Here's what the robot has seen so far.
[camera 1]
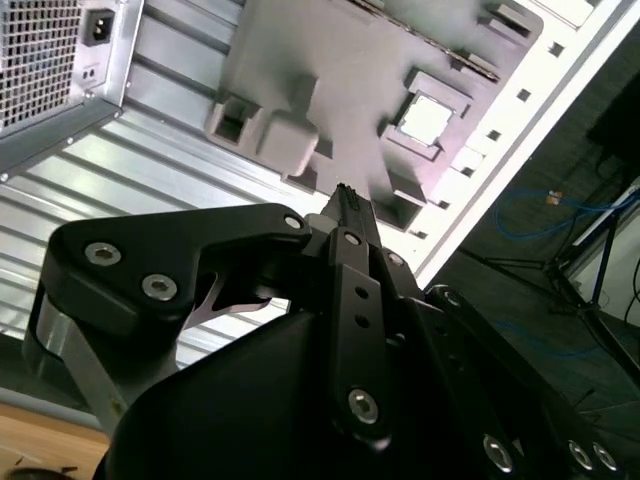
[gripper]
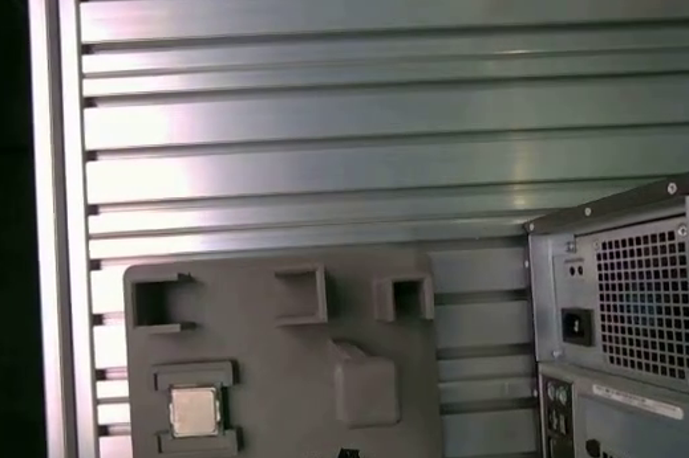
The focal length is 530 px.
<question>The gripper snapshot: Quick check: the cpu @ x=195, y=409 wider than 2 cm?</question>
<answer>Yes.</answer>
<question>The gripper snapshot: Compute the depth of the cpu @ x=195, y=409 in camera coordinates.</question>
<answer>The picture puts the cpu @ x=195, y=409 at a depth of 36.0 cm.</answer>
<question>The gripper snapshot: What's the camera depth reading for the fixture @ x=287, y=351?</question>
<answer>The camera sees the fixture @ x=287, y=351 at a depth of 37.5 cm.</answer>
